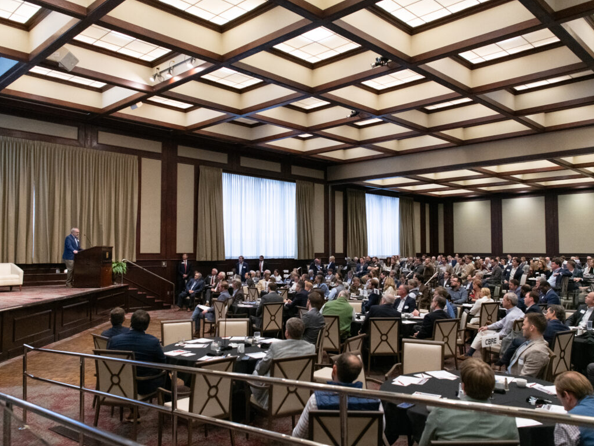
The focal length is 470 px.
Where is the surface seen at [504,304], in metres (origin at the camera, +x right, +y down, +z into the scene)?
(2.63, 1.03, 5.97)

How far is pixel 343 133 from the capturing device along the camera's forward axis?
527 inches

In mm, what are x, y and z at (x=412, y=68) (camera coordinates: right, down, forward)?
(1929, -2587, 7858)

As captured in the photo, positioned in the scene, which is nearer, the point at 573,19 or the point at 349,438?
the point at 349,438

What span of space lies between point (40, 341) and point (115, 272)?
403 cm

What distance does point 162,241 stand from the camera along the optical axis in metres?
13.2

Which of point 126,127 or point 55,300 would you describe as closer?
point 55,300

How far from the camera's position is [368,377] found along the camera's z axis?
598 centimetres

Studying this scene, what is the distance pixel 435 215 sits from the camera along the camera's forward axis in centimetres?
2655

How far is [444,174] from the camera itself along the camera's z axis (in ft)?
64.0

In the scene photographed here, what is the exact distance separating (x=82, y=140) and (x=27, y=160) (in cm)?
143

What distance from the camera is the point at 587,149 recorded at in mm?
12210

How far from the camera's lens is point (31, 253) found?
10511 mm

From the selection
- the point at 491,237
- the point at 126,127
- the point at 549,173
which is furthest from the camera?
the point at 491,237

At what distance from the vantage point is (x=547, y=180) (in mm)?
19673

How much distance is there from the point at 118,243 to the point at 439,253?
19.1 meters

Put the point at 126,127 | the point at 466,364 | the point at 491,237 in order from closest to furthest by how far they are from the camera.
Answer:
1. the point at 466,364
2. the point at 126,127
3. the point at 491,237

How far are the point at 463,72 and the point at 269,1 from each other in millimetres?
4290

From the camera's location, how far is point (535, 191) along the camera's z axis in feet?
76.3

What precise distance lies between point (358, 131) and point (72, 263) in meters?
8.43

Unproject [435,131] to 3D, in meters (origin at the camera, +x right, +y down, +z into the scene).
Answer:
(3.68, -2.42, 12.51)

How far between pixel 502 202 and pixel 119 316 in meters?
23.3

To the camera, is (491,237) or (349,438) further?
(491,237)
